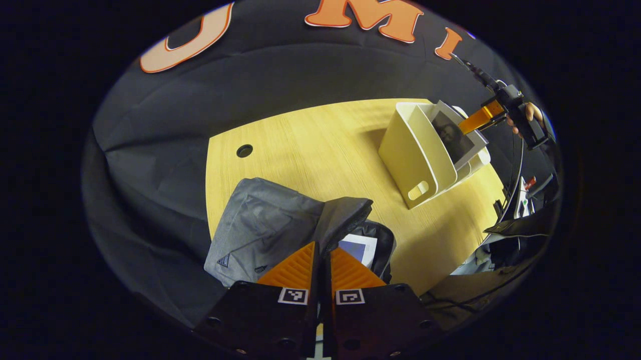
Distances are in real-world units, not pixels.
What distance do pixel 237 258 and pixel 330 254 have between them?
282mm

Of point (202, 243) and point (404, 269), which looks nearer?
point (404, 269)

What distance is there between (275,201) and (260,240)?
0.11m

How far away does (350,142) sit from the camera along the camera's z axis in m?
0.49

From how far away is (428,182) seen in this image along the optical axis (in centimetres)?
28.7

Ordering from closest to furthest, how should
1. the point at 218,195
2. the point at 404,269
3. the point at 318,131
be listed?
the point at 404,269
the point at 218,195
the point at 318,131

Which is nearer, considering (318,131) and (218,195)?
(218,195)

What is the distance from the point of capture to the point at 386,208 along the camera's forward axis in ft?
1.29

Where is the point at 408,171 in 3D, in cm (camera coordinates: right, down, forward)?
(22.1, -3.6, 35.4)

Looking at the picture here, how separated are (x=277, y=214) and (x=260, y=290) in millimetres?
297

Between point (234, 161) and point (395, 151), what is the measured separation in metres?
0.48

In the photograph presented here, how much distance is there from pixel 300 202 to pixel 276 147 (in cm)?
23.3

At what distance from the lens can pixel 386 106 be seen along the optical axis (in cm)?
57.9

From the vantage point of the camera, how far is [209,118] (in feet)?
1.35

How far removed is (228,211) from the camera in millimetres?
346

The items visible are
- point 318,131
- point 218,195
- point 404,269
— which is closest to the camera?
point 404,269

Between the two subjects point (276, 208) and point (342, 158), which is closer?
point (276, 208)

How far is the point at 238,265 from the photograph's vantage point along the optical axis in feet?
0.91

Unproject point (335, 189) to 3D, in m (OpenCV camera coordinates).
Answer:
(0.041, 0.014, 0.419)

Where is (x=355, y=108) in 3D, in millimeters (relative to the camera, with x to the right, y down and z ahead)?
(145, -349, 565)

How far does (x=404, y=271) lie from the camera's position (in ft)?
1.01

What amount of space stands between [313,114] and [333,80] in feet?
0.55

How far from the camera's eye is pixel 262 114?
19.75 inches
